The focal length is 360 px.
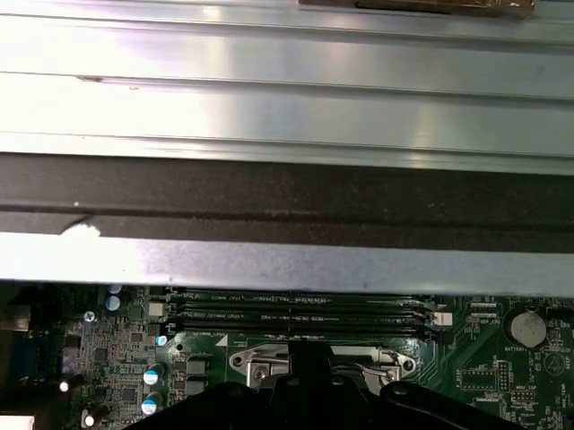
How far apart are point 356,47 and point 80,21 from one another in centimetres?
18.4

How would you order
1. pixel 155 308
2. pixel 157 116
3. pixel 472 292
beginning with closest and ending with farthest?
pixel 472 292
pixel 155 308
pixel 157 116

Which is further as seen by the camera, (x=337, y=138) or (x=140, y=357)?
(x=337, y=138)

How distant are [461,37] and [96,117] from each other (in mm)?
249

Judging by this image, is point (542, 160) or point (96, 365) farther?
point (542, 160)

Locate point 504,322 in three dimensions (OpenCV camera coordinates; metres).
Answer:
(0.124, 0.058, 0.200)

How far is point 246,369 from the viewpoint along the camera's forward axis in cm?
19.1

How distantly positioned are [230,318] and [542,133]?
233mm

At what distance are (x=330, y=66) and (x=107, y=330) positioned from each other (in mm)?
211

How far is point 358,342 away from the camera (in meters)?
0.195

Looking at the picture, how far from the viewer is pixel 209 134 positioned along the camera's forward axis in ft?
0.763

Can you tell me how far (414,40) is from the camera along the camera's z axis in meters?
0.239

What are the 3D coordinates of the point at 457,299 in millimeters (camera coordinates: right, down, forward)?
(97, 45, 200)

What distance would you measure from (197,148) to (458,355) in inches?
7.94

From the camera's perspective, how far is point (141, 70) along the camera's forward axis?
0.761ft

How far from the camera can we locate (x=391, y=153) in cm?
23.3

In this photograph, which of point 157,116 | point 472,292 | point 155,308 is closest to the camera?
point 472,292

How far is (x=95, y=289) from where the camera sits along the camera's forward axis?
0.633 ft

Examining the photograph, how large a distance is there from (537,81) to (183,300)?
268mm

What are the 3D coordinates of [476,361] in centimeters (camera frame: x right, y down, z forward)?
(10.6, 8.0, 19.7)

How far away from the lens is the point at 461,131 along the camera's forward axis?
234mm

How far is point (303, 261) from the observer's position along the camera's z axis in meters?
0.052

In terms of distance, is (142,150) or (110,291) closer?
(110,291)
